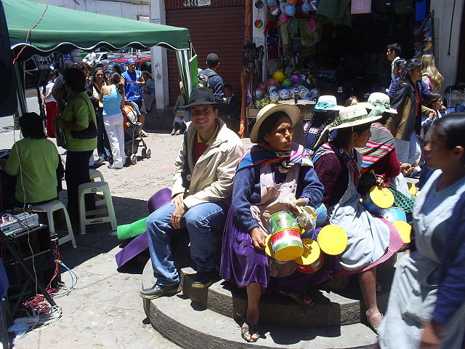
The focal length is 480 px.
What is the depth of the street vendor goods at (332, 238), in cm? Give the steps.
Edges: (316, 239), (347, 239)
Real size: about 20.5 cm
Size in the image = 347 - 316 = 31 px
Depth = focal length * real size / size in the image = 480 * 20.5 / 31 = 317.4 cm
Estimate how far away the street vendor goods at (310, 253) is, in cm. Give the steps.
Edges: (309, 238), (309, 273)
Real size: about 22.8 cm
Size in the image = 273 - 238 = 35 px
Depth = focal length * real size / size in the image = 480 * 22.8 / 35 = 312.7 cm
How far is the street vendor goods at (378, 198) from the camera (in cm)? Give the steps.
Edges: (362, 200), (394, 200)
Real size: about 24.9 cm
Size in the image = 394 - 362 = 32 px
Depth = focal length * real size / size in the image = 480 * 24.9 / 32 = 373.5 cm
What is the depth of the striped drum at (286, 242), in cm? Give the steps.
Edges: (269, 246), (303, 246)
Real size: about 21.1 cm
Size in the image = 303 - 269 = 34 px
Depth = focal length * real size / size in the image = 480 * 21.1 / 34 = 297.9 cm
